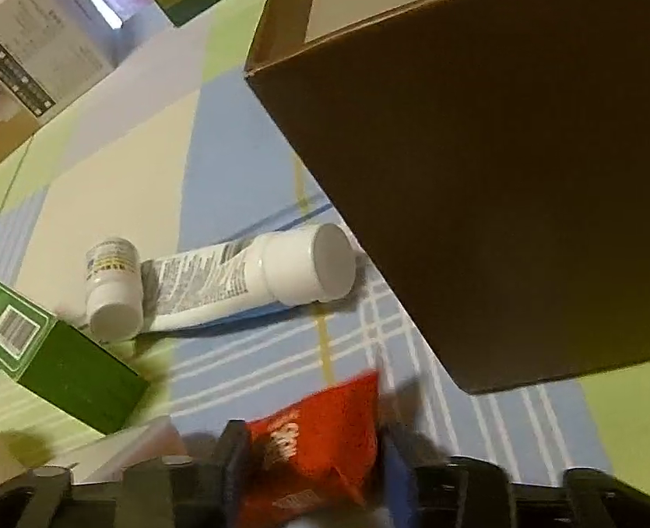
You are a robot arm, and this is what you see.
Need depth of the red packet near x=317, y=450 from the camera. around 0.144 metres
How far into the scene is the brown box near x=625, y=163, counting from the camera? around 0.093 metres
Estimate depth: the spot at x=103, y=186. around 0.373 metres
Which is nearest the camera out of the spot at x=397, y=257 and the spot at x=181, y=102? the spot at x=397, y=257
